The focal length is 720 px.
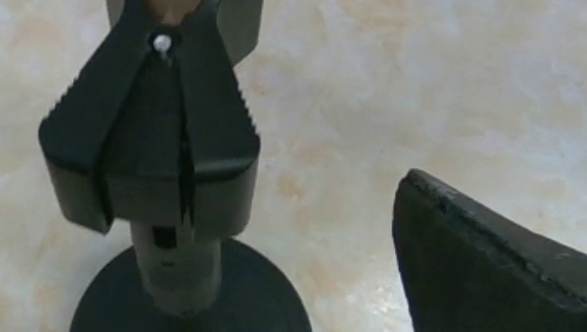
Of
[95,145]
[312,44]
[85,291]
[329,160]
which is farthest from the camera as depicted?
[312,44]

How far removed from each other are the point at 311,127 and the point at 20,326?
0.177 metres

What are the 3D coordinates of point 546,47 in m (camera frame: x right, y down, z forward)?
(0.140, -0.068, 0.429)

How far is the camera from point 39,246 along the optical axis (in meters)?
0.346

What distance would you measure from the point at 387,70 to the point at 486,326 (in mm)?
312

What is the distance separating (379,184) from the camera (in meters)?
0.380

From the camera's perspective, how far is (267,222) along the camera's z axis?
36.4 centimetres

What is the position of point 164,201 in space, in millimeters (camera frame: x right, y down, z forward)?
(-24, 6, 130)

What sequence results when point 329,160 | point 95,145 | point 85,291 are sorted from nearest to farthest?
1. point 95,145
2. point 85,291
3. point 329,160

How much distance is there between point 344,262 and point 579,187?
0.128 m

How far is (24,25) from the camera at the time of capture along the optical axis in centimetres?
40.2

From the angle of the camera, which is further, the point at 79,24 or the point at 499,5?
the point at 499,5

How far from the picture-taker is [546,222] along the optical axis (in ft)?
1.248

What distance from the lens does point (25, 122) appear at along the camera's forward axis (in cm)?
37.5

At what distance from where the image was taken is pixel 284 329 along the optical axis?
334mm

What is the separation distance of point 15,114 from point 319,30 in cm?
17.9

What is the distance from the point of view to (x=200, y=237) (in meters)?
0.137

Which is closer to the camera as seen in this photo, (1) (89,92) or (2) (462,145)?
(1) (89,92)

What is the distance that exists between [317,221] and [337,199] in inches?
0.62

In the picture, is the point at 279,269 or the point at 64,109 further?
the point at 279,269

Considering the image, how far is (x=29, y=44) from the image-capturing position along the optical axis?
397 millimetres

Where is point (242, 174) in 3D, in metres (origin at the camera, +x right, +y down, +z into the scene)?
(-0.009, 0.001, 0.125)

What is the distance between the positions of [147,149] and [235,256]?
226 millimetres
